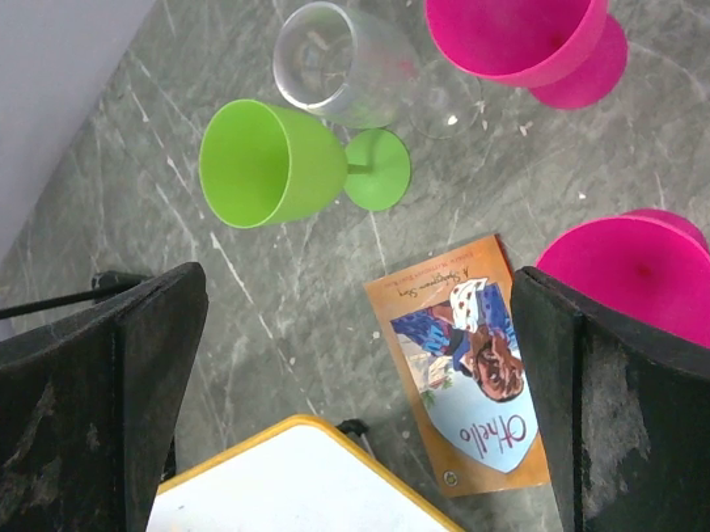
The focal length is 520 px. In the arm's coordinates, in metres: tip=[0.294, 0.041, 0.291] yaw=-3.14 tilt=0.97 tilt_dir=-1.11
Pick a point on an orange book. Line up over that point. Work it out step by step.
Orange book: pixel (442, 312)
Going straight down, the gripper lands at: (576, 220)
Gap right in the image ≈ -0.105 m
Gap up in the image ≈ -0.081 m
Image right, in the arm's axes = (cos(yaw), sin(yaw)) = (cos(-3.14), sin(-3.14)) = (-1.000, -0.002)
Image up, in the arm's axes = (-sin(yaw), cos(yaw)) = (0.002, -1.000)
Move = gap right * image right + gap up * image up = -0.105 * (-1.000, -0.002) + (-0.081) * (0.002, -1.000) = (0.105, 0.081) m
Target = tip + move = (0.294, 0.041) + (0.105, 0.081) = (0.399, 0.122) m
Length of the move = sqrt(0.105^2 + 0.081^2) = 0.133 m
Lined up before the move (within 0.02 m)? 0.133 >= 0.02, so no
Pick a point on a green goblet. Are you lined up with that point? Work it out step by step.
Green goblet: pixel (273, 165)
Going straight down, the gripper lands at: (576, 220)
Gap right in the image ≈ -0.199 m
Gap up in the image ≈ 0.040 m
Image right, in the arm's axes = (cos(yaw), sin(yaw)) = (cos(-3.14), sin(-3.14)) = (-1.000, -0.002)
Image up, in the arm's axes = (-sin(yaw), cos(yaw)) = (0.002, -1.000)
Move = gap right * image right + gap up * image up = -0.199 * (-1.000, -0.002) + 0.040 * (0.002, -1.000) = (0.199, -0.040) m
Target = tip + move = (0.294, 0.041) + (0.199, -0.040) = (0.493, 0.001) m
Length of the move = sqrt(0.199^2 + (-0.040)^2) = 0.203 m
Lined up (within 0.02 m)? 0.203 >= 0.02, so no
